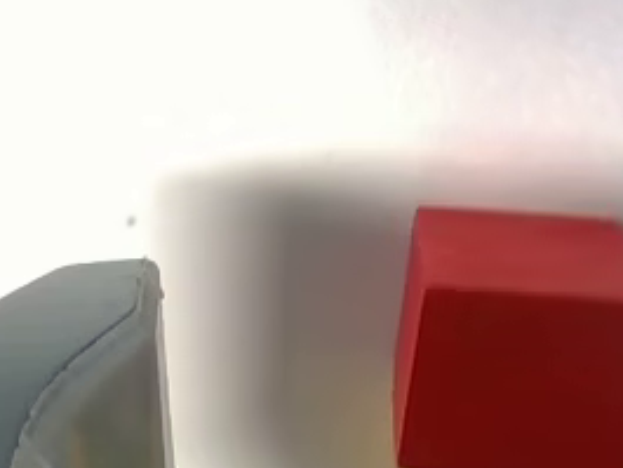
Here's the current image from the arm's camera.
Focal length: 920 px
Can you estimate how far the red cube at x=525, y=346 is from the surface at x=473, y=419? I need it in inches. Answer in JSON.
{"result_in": 0.7}

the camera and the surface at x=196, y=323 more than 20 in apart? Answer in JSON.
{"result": false}

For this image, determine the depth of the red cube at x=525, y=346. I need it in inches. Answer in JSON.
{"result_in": 6.4}

